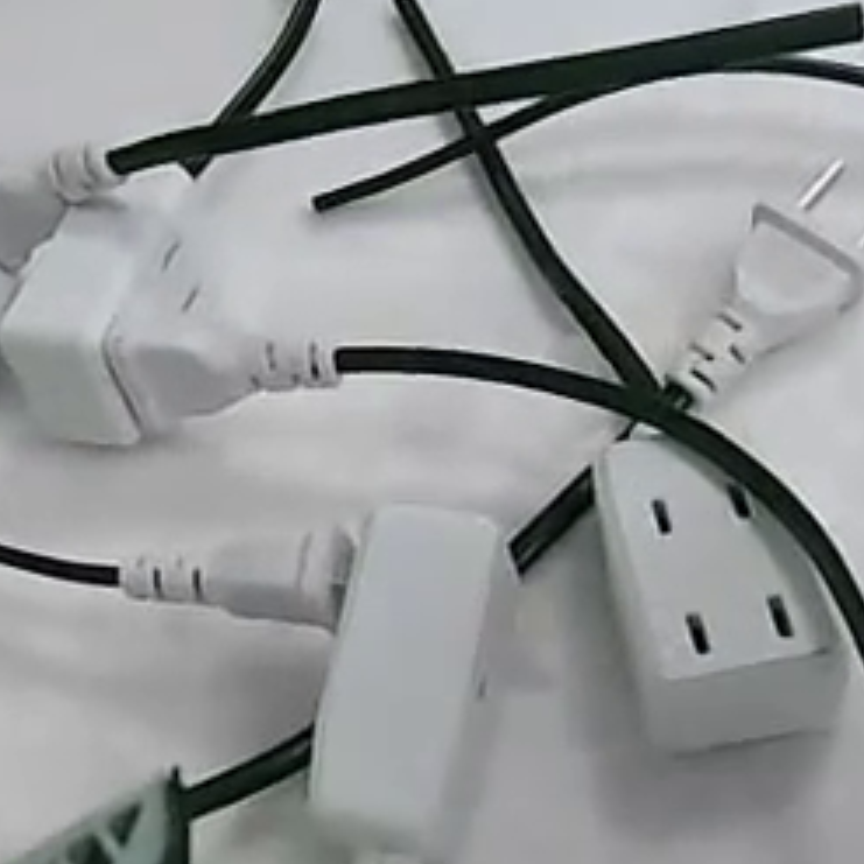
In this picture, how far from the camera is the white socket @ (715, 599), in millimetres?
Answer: 229 mm
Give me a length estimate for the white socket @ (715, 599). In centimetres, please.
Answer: 4.4 cm
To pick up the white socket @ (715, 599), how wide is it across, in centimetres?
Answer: 2.8 cm
